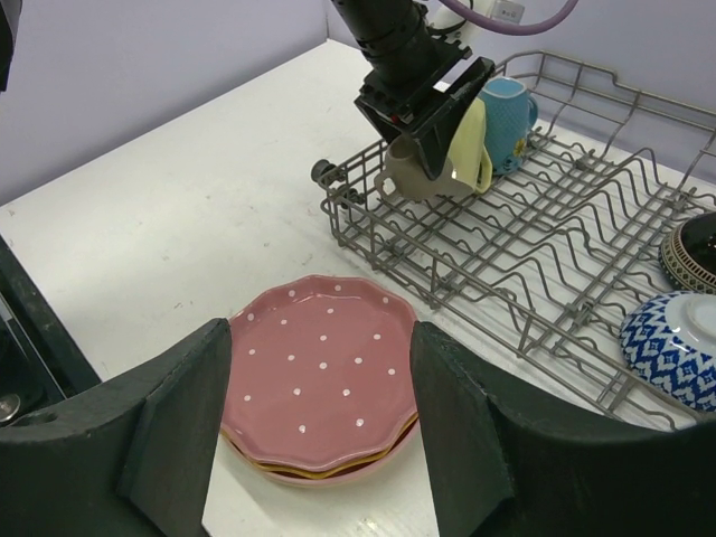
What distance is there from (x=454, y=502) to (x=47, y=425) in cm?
7.6

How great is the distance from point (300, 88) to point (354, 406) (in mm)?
647

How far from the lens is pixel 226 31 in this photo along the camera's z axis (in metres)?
0.83

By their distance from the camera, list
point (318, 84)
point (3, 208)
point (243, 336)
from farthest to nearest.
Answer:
1. point (318, 84)
2. point (3, 208)
3. point (243, 336)

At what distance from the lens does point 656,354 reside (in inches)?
17.17

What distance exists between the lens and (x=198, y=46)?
31.89 inches

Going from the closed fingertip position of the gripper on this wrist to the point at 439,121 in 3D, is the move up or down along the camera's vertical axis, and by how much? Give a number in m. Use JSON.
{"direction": "up", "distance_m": 0.155}

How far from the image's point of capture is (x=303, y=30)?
3.129ft

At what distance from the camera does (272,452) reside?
1.224ft

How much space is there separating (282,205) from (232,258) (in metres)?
0.11

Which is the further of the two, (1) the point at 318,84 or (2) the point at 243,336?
(1) the point at 318,84

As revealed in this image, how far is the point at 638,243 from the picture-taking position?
57.8 cm

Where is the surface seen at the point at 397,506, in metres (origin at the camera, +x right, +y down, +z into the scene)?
(0.032, 0.193, 0.396)

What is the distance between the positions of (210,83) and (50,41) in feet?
0.89

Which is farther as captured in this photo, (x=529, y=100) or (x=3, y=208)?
(x=3, y=208)

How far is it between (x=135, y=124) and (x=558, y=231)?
677mm

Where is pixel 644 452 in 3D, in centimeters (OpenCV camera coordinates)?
(2.6, 1.7, 4.5)

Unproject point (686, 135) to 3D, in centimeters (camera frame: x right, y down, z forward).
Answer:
(42.1, -17.0, 64.3)

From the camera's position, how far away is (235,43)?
2.811 ft

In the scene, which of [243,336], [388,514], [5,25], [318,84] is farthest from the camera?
[318,84]

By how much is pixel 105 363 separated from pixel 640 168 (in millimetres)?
707

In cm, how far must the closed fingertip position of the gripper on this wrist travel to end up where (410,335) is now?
29.9

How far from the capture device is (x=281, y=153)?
0.73 metres

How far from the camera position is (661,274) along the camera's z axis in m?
0.54

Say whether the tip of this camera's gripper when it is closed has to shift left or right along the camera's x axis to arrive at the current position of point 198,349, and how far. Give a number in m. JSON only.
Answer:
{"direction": "left", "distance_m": 0.025}

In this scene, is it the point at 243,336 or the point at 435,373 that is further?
the point at 243,336

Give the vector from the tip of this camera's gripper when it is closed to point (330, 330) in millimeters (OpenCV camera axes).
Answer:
(-14, 40, 306)
